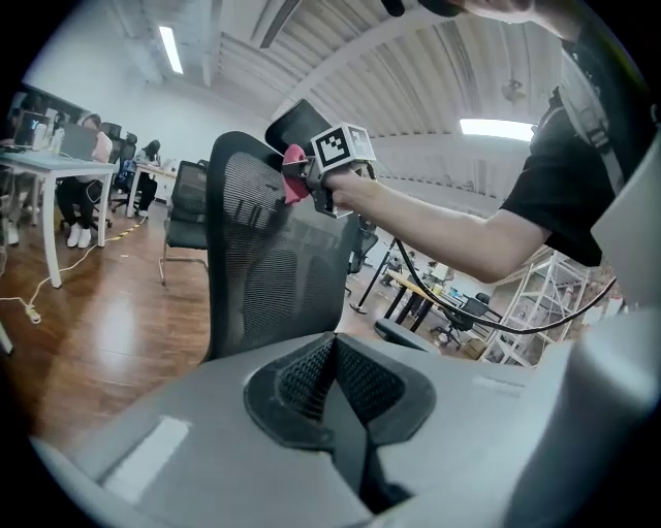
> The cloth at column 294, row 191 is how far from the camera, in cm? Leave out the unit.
33.9
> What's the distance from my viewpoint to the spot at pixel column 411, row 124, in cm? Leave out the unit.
176.0
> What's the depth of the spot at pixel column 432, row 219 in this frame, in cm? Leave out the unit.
21.5
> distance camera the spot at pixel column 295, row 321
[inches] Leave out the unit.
15.5
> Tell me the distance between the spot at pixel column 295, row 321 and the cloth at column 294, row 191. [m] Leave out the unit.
0.327
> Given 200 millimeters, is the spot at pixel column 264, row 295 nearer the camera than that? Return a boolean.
false
